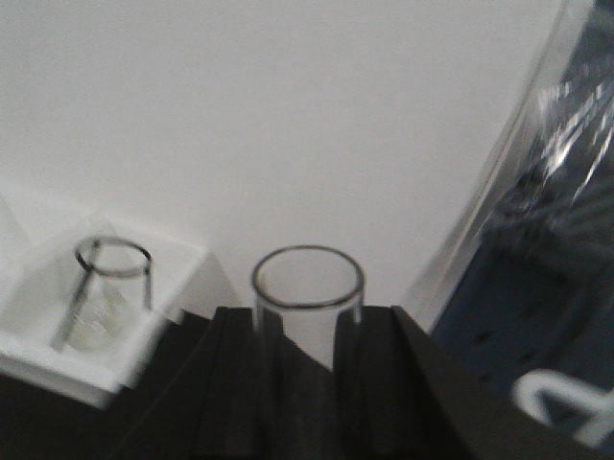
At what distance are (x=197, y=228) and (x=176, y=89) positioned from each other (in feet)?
0.613

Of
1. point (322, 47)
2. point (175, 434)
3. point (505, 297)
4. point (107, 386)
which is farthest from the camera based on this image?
point (505, 297)

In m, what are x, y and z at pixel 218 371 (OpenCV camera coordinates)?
(-0.017, 0.031, 0.094)

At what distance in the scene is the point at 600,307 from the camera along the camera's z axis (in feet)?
2.035

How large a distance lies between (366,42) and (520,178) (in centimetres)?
23.7

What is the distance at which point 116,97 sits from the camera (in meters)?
0.607

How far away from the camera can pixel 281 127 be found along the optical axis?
1.988 feet

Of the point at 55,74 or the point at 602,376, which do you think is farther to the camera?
the point at 602,376

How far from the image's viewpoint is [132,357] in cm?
50.6

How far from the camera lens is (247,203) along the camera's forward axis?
0.641 m

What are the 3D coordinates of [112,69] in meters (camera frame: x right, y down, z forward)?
(-0.241, -0.181, 0.596)

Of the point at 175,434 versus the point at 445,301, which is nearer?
the point at 175,434

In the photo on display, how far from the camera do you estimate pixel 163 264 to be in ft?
2.163

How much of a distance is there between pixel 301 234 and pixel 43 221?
360 mm

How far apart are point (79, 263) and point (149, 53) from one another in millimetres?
274

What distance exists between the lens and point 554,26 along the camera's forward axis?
0.538 m

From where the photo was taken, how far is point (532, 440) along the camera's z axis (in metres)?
0.066

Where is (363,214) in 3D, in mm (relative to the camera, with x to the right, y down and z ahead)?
(76, 0, 635)

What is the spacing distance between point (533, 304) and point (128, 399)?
51.4 cm

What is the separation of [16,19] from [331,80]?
1.285 ft

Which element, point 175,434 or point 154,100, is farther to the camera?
point 154,100

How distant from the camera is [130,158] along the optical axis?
63.2 centimetres

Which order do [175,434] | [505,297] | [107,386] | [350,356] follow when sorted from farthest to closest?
[505,297], [107,386], [350,356], [175,434]
